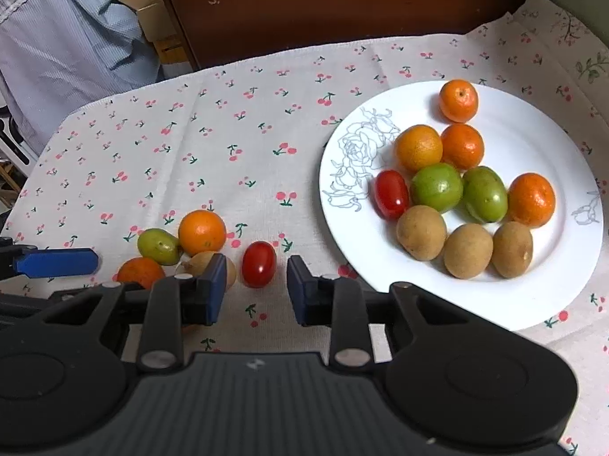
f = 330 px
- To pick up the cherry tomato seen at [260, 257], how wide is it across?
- 1.9 cm
